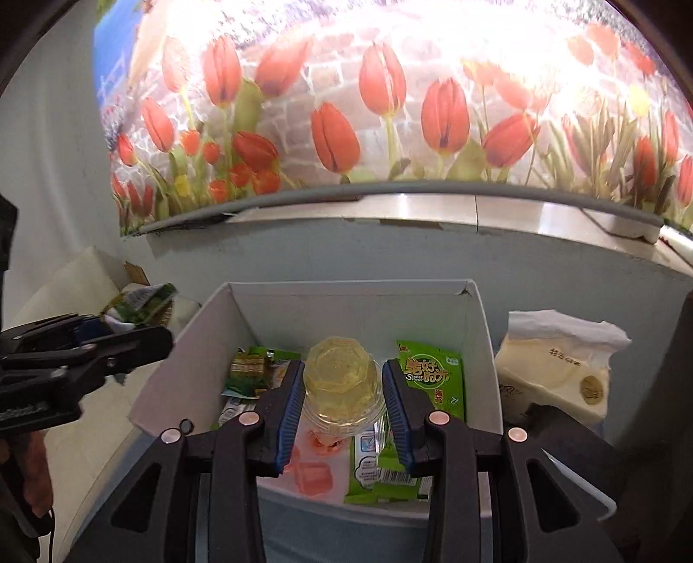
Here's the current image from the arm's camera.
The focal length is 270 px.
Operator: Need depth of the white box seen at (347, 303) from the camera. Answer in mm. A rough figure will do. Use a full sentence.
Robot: The white box seen at (347, 303) sits 281 mm from the camera.
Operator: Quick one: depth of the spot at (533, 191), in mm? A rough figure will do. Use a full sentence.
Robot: The distance between the lens and the spot at (533, 191) is 253 mm.
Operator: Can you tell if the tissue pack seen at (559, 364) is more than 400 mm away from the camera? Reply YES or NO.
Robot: NO
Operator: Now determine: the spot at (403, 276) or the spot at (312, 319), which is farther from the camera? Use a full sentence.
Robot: Between the spot at (312, 319) and the spot at (403, 276), the one that lies farther from the camera is the spot at (403, 276).
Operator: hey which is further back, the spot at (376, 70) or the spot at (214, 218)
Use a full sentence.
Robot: In this photo, of the spot at (376, 70) and the spot at (214, 218), the more distant one is the spot at (214, 218).
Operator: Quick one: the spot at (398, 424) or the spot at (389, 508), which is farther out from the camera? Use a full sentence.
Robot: Of the spot at (389, 508) and the spot at (398, 424), the camera is farther from the spot at (389, 508).
